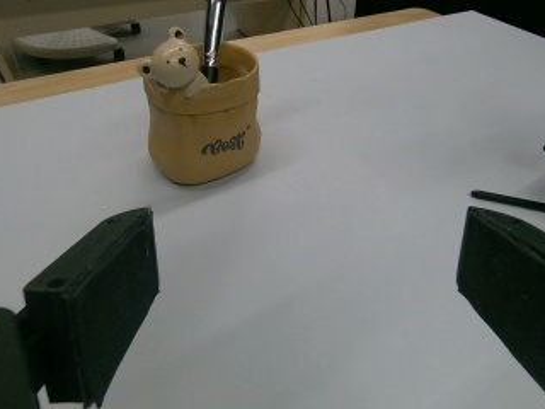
Q1. Which object has the greater depth, the surface at (x=103, y=29) or the surface at (x=191, y=123)?
A1. The surface at (x=103, y=29)

Q2. Depth of the surface at (x=24, y=249) from the viewer? [cm]
A2. 22.7cm

Q3. Which of the two, the surface at (x=196, y=140) or the surface at (x=394, y=104), is further from the camera?
A3. The surface at (x=394, y=104)

Q4. how far away is the surface at (x=273, y=253) from the camera in this shot
[cm]
A4. 23.3cm

Q5. What's the range from the camera to the surface at (x=423, y=256)? [cm]
A5. 23.7cm

Q6. For the log: distance between the surface at (x=394, y=104) and the surface at (x=196, y=140)? [cm]
A6. 22.4cm

Q7. How far is the surface at (x=191, y=123) located from the surface at (x=24, y=249)? [cm]
A7. 13.0cm

Q8. The surface at (x=423, y=256) to the surface at (x=103, y=29), how far? [cm]
A8. 219.2cm

